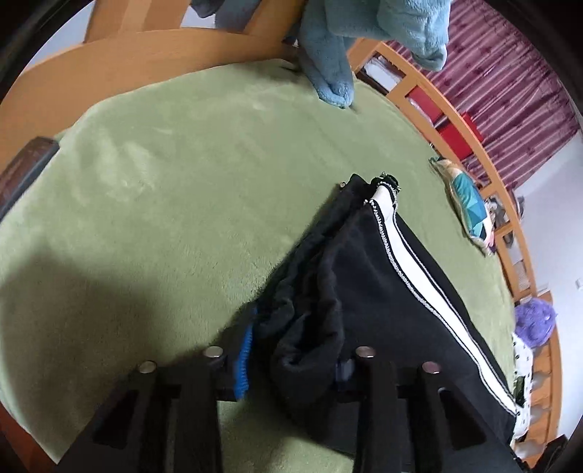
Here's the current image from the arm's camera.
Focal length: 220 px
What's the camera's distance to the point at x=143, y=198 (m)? approximately 0.10 m
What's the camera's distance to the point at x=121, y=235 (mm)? approximately 84 mm
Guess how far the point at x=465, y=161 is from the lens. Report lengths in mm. approximately 1573 mm
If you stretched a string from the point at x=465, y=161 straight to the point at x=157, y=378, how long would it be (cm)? approximately 255 cm
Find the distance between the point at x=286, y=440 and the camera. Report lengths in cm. approximately 9 cm
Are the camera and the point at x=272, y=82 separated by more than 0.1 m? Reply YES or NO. YES
